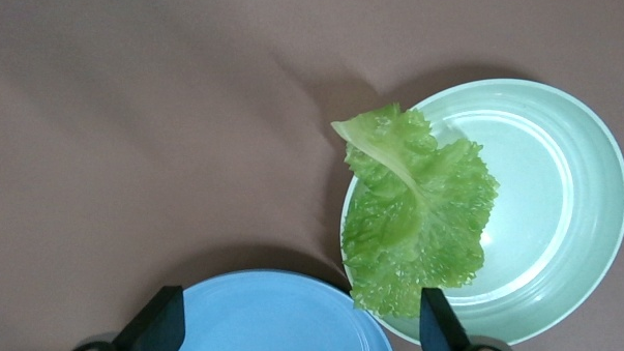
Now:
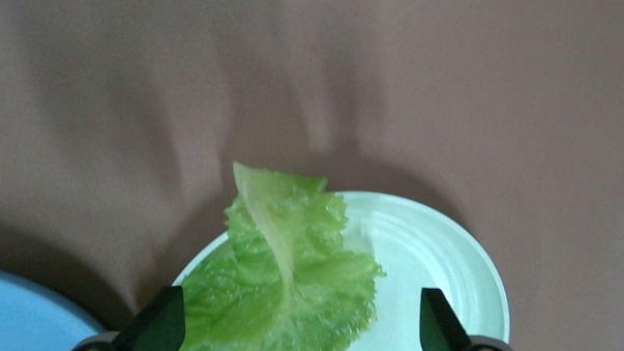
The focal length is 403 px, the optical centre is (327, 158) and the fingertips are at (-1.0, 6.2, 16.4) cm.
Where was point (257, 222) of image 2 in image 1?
[367, 153]
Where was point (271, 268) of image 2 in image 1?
[397, 183]
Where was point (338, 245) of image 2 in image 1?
[434, 143]
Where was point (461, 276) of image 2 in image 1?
[548, 117]
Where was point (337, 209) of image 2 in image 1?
[417, 119]
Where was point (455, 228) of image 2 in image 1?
[515, 81]
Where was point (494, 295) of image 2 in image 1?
[586, 120]
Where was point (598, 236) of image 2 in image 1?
out of view
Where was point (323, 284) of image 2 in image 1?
[439, 175]
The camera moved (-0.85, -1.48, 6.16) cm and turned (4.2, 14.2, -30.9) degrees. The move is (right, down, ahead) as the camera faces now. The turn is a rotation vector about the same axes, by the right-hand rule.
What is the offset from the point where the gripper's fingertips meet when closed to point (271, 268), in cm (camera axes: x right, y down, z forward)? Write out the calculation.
In image 1: (397, 183)
Lens distortion: small
Without the rotation = (397, 183) rotated by (-4.2, -14.2, 30.9) degrees = (271, 217)
Parallax in y = 217 - 268 = -51 px
Pixels from centre = 217 - 158 = 59 px
Depth = (focal length * move down - pixels from centre * move ahead) / parallax = (403 * (-1.48) - 59 * 6.16) / (-51) = (-596.44 - 363.44) / (-51) = -959.88 / (-51) = 18.8 cm
Right of the camera = (x - centre x) * depth / focal length = (271 - 327) * 18.8 / 403 = -2.6 cm
Down from the camera = (y - centre y) * depth / focal length = (268 - 158) * 18.8 / 403 = 5.1 cm
From the fingertips = (right, down, depth) - fingertips = (-2.6, 5.1, 18.8) - (-1.0, 6.2, 16.4) = (-1.6, -1.1, 2.4) cm
Between the fingers? no
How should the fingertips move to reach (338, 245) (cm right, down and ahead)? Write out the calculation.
In image 1: (434, 143)
Lens distortion: small
Without the rotation = (434, 143) rotated by (-4.2, -14.2, 30.9) degrees = (322, 201)
Parallax in y = 201 - 245 = -44 px
Pixels from centre = 201 - 158 = 43 px
Depth = (focal length * move down - pixels from centre * move ahead) / parallax = (403 * (-1.48) - 43 * 6.16) / (-44) = (-596.44 - 264.88) / (-44) = -861.32 / (-44) = 19.6 cm
Right of the camera = (x - centre x) * depth / focal length = (338 - 327) * 19.6 / 403 = 0.5 cm
Down from the camera = (y - centre y) * depth / focal length = (245 - 158) * 19.6 / 403 = 4.2 cm
From the fingertips = (right, down, depth) - fingertips = (0.5, 4.2, 19.6) - (-1.0, 6.2, 16.4) = (1.5, -2.0, 3.2) cm
Between the fingers? no
